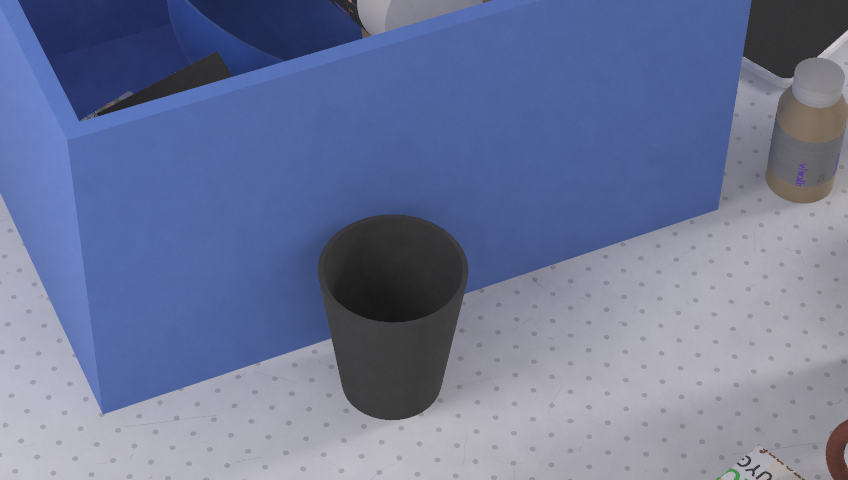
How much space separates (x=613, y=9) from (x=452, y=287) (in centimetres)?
17.8

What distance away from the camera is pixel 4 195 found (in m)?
1.449

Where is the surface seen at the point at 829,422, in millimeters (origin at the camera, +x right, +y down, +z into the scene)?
(231, 104, 1353)

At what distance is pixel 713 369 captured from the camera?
54.23 inches

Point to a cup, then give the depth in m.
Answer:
(392,288), 1.355 m

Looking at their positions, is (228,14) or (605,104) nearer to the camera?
(605,104)

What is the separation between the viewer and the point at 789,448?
4.394 ft

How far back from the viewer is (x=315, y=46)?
58.99 inches

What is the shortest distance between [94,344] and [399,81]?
0.223m

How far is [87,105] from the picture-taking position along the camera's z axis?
1512 mm

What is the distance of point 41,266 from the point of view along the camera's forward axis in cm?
139.5

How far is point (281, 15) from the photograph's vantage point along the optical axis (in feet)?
4.920

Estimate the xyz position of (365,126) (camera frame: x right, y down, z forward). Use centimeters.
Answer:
(-3.1, -6.1, 127.3)

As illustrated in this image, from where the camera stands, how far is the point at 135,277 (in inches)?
50.31

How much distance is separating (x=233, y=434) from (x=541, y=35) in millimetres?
284

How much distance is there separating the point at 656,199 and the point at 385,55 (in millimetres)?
258

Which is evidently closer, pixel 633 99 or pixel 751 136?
pixel 633 99

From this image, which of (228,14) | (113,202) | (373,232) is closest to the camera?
(113,202)
